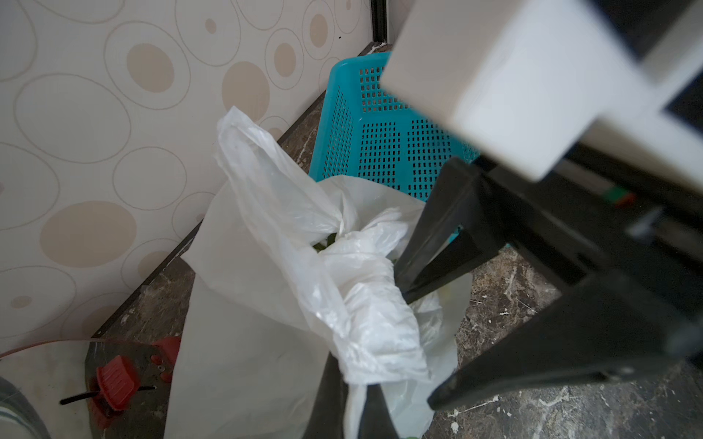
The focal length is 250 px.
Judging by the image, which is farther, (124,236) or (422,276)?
(124,236)

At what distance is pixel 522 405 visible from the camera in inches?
10.66

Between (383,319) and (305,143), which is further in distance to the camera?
(305,143)

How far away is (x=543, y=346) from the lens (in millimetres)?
75

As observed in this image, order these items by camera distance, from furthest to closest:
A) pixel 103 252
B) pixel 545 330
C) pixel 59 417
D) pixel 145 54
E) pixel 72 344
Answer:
pixel 103 252 → pixel 145 54 → pixel 72 344 → pixel 59 417 → pixel 545 330

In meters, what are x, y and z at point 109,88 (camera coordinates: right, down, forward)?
(-0.319, -0.163, 0.327)

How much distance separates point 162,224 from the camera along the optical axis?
451mm

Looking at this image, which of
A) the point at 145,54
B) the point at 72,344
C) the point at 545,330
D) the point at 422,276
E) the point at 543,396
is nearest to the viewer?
the point at 545,330

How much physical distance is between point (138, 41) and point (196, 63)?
0.074 m

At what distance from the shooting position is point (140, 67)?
0.343m

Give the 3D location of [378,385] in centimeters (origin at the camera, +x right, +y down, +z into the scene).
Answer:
(0.8, 4.3, 6.7)

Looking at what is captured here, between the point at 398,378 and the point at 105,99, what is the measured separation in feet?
1.535

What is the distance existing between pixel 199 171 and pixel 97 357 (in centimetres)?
31.1

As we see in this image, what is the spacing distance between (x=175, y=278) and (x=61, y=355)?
0.663ft

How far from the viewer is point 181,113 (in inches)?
16.04

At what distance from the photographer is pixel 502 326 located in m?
0.309

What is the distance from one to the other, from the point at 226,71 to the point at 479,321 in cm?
54.6

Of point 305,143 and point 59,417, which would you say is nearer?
point 59,417

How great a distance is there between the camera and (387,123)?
507 millimetres

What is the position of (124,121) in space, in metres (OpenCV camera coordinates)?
(-0.323, -0.132, 0.353)

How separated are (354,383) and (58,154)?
1.517 feet

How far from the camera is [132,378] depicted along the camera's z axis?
0.226 meters

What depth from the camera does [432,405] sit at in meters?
0.098
